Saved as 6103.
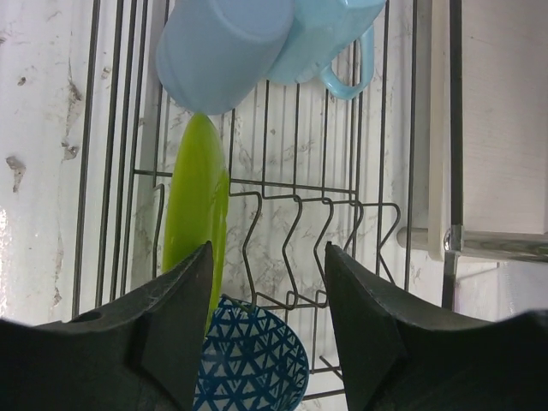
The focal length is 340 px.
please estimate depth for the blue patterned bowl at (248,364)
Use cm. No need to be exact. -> The camera's distance to the blue patterned bowl at (248,364) comes out to 26 cm.
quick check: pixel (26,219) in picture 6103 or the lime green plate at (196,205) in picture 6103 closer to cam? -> Of pixel (26,219) in picture 6103 and the lime green plate at (196,205) in picture 6103, the lower depth value goes to the lime green plate at (196,205) in picture 6103.
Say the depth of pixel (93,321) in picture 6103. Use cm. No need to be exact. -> Seen from the camera, pixel (93,321) in picture 6103 lies at a depth of 7 cm.
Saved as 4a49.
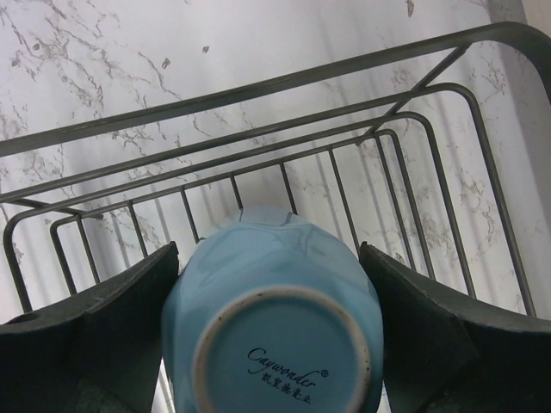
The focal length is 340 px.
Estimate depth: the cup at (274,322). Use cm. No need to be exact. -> The cup at (274,322) has a depth from the camera of 9 cm.
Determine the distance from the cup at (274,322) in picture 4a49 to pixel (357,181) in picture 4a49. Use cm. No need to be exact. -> As the crow flies, the cup at (274,322) in picture 4a49 to pixel (357,181) in picture 4a49 is 16 cm.
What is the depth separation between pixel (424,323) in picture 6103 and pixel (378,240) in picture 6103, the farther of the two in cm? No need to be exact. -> Depth-wise, pixel (378,240) in picture 6103 exceeds pixel (424,323) in picture 6103 by 30 cm.
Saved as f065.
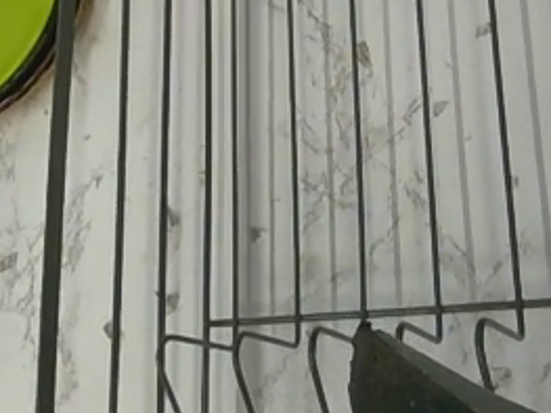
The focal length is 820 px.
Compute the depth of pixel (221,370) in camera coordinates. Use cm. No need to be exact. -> Measured from the camera, pixel (221,370) is 40 cm away.
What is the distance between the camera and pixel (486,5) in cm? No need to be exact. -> In this image, the depth of pixel (486,5) is roughly 39 cm.
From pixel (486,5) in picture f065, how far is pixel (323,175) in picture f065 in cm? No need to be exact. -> Measured in 3D, the distance from pixel (486,5) in picture f065 to pixel (323,175) in picture f065 is 10 cm.
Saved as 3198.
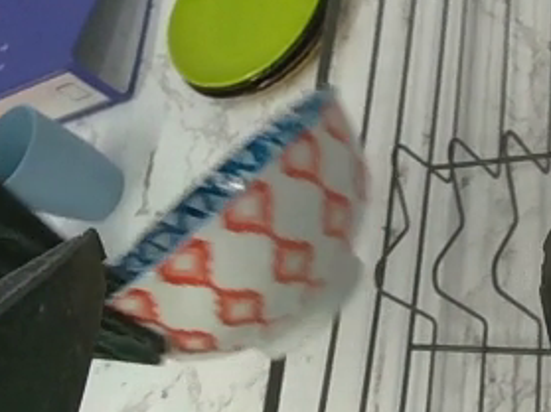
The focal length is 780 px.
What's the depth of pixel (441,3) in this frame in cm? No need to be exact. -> The camera is separated from pixel (441,3) by 53 cm.
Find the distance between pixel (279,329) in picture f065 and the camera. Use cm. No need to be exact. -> The camera's distance to pixel (279,329) in picture f065 comes out to 39 cm.
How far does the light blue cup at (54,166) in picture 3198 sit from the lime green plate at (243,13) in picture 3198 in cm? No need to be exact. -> The distance of the lime green plate at (243,13) in picture 3198 from the light blue cup at (54,166) in picture 3198 is about 19 cm.
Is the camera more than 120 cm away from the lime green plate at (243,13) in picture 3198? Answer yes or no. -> no
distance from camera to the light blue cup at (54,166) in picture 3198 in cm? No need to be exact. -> The light blue cup at (54,166) in picture 3198 is at a depth of 62 cm.
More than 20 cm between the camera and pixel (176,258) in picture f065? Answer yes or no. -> yes
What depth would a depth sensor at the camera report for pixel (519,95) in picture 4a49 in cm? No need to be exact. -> From the lens, pixel (519,95) in picture 4a49 is about 23 cm away.
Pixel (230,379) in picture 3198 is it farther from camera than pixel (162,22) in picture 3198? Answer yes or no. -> no
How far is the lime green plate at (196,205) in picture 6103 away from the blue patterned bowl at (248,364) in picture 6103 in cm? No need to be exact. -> Taking depth into account, the lime green plate at (196,205) in picture 6103 and the blue patterned bowl at (248,364) in picture 6103 are 16 cm apart.
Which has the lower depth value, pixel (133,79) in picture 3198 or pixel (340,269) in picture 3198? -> Between pixel (133,79) in picture 3198 and pixel (340,269) in picture 3198, the one more in the foreground is pixel (340,269) in picture 3198.
